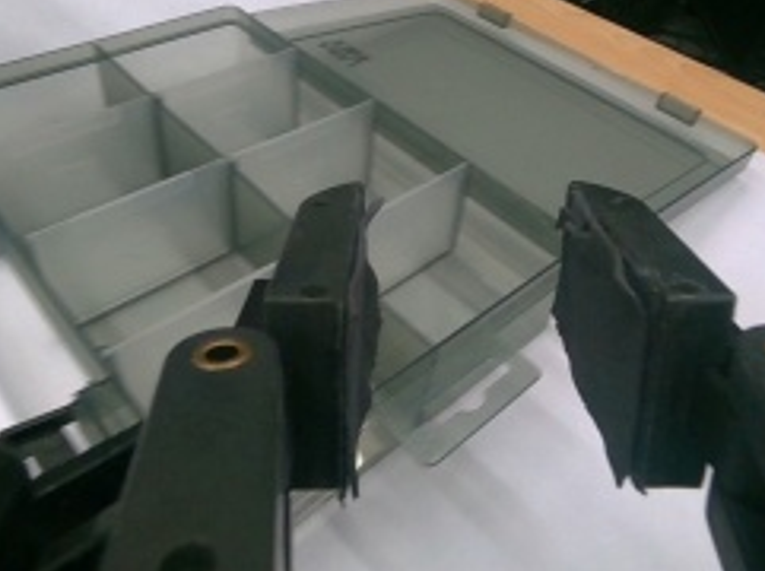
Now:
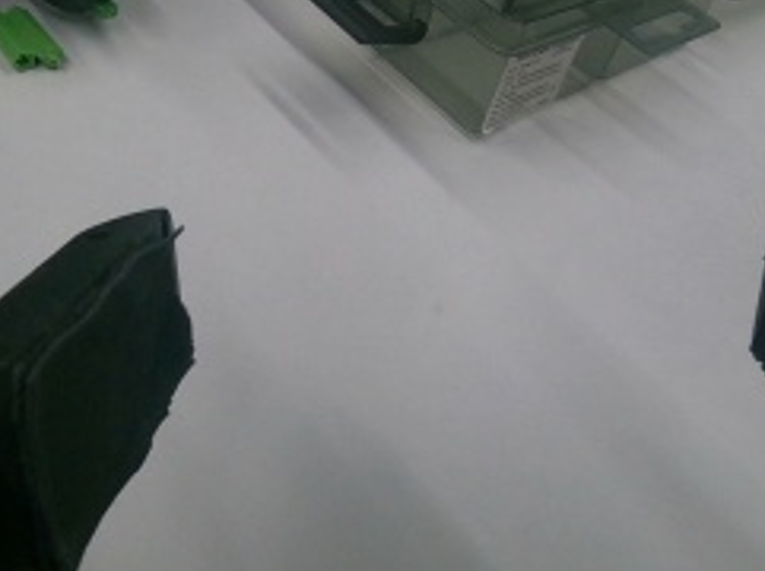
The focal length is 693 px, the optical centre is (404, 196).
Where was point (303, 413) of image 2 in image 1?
out of view
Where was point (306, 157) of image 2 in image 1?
out of view
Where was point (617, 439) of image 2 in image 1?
out of view
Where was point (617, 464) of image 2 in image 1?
out of view
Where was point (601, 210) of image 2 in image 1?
out of view
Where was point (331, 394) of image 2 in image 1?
out of view
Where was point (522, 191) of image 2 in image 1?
out of view
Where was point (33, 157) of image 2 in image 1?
out of view
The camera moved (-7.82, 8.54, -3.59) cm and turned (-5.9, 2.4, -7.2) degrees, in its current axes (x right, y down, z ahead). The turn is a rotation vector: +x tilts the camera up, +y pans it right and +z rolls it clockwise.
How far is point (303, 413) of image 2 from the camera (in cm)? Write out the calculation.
In image 1: out of view, so can't triangulate
Depth by eye ≈ 13.9 cm
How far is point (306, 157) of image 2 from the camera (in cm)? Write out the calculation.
In image 1: out of view, so can't triangulate
Depth by eye ≈ 19.0 cm
